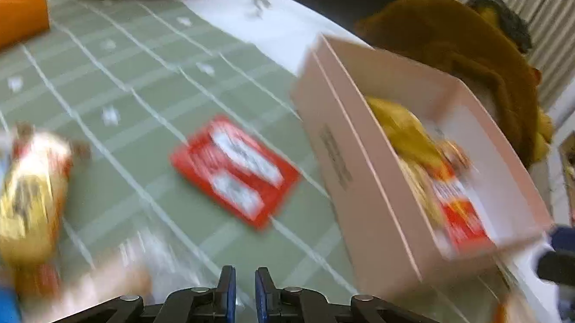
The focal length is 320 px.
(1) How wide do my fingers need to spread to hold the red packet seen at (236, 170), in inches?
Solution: 2.9
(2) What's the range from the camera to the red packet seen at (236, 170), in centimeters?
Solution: 20.6
